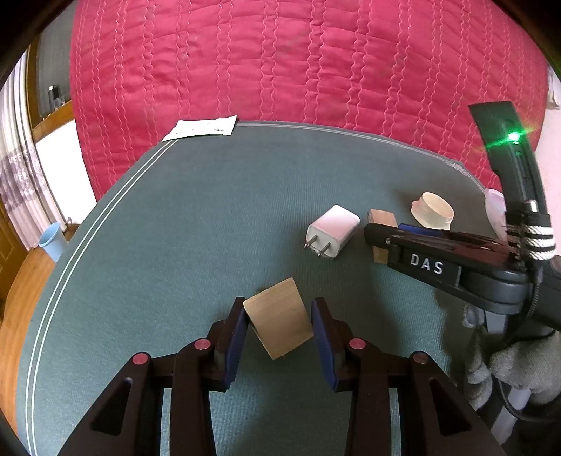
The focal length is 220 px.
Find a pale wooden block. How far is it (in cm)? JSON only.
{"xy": [277, 314], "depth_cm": 10.8}
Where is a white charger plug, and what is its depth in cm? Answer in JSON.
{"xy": [328, 235], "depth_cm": 16.5}
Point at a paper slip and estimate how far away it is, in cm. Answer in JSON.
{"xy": [223, 125], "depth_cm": 38.9}
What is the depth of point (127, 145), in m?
0.449
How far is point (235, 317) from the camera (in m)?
0.095
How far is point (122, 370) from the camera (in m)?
0.052
